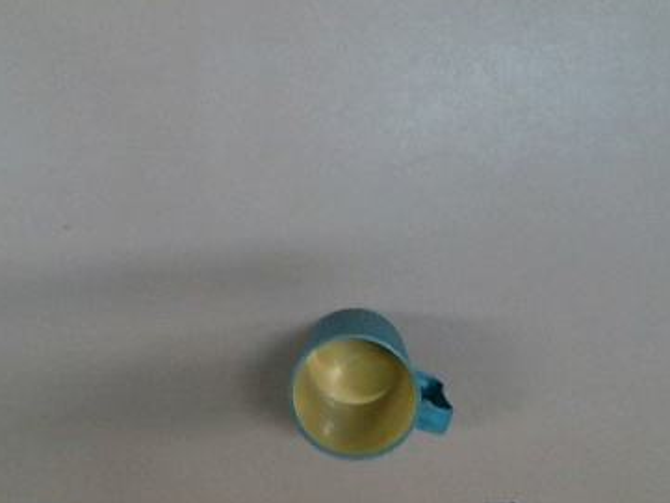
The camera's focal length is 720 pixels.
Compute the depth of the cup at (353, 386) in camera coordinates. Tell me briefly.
21.5 in.
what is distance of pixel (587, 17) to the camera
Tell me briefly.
The camera is 20.2 in from pixel (587, 17).
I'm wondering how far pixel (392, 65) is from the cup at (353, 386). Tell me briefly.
Somewhere around 9.5 in.
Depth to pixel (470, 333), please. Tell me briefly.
I'd say 21.5 in.
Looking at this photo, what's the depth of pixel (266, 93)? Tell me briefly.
I'd estimate 20.8 in.
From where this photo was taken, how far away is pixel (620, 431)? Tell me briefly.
The depth is 21.6 in.
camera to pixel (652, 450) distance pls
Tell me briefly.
Approximately 21.7 in.
